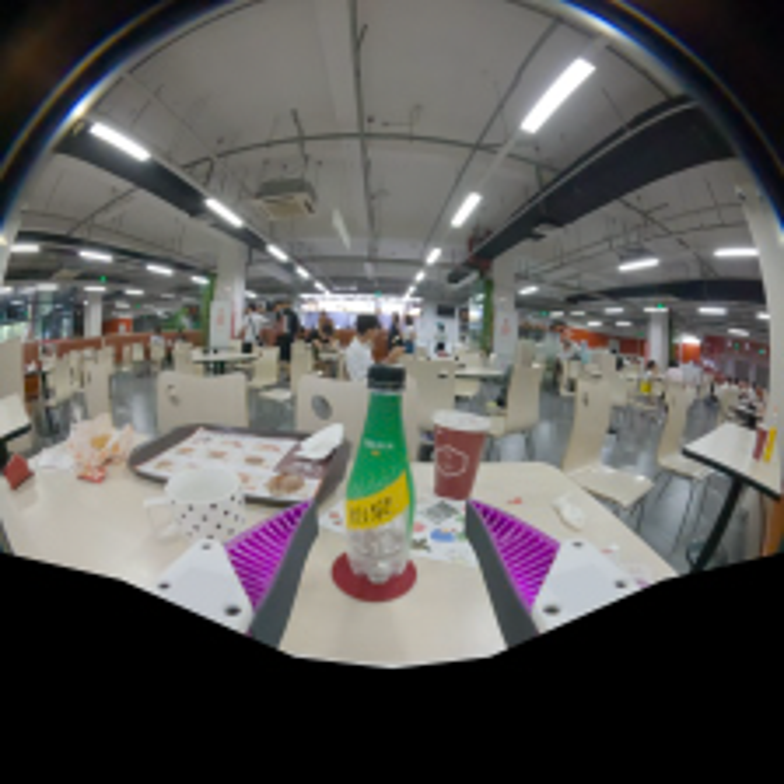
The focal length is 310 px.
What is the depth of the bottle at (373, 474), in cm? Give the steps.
Actual span ≈ 4.0 cm
Endpoints: (351, 474), (407, 474)
Span in the image = 407 - 351 = 56 px
Distance = focal length × actual span / span in the image = 310 × 4.0 / 56 = 22.1 cm
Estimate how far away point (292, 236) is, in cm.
585.1
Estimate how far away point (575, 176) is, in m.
2.475
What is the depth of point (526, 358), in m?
6.496
